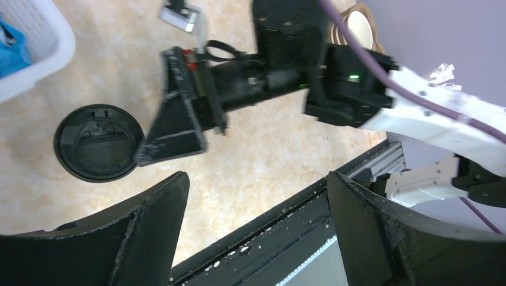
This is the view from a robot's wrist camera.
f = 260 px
the black lid left-right relation to gripper = left
remaining fingertip advance to the black lid (cm) = 10
